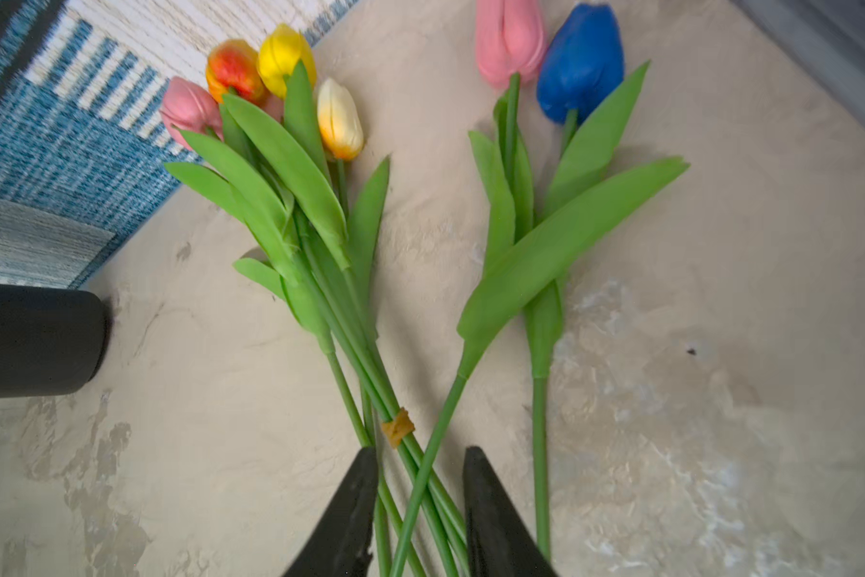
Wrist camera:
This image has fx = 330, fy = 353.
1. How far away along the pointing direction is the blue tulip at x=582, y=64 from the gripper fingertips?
~0.086m
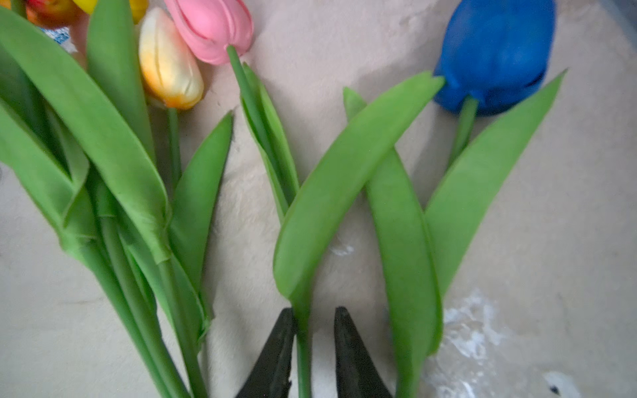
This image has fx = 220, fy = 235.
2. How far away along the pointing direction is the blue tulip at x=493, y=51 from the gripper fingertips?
~0.026m
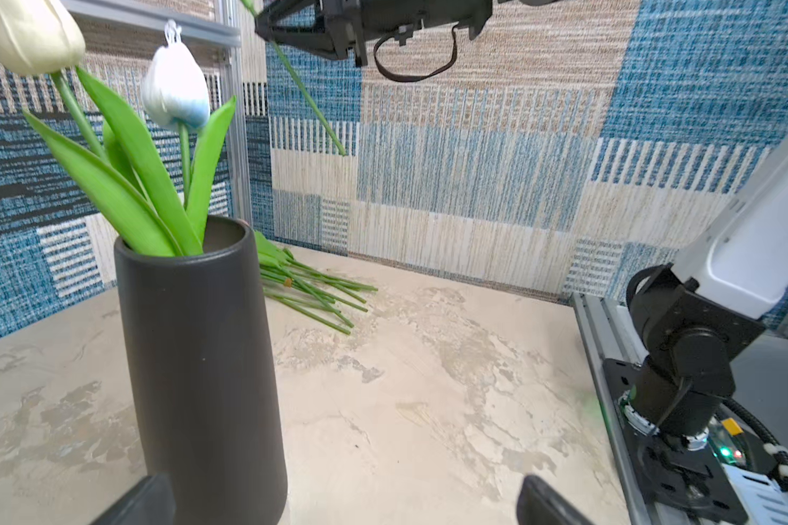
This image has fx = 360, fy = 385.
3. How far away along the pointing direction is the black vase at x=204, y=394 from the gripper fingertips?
~0.087m
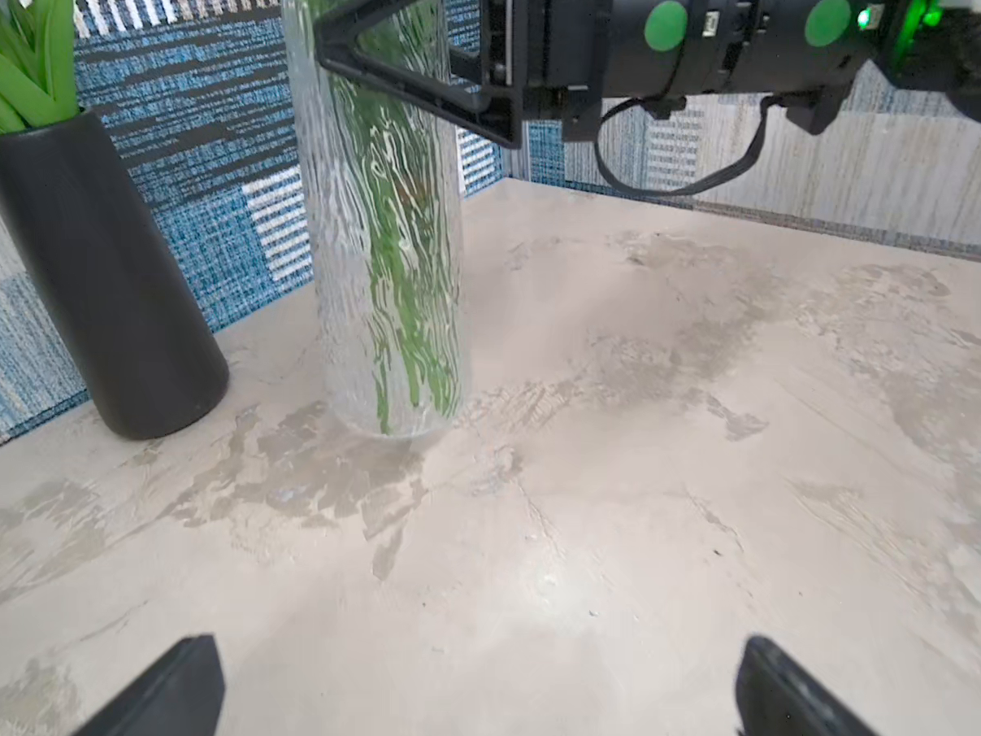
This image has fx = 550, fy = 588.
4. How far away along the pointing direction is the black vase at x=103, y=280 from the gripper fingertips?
~0.288m
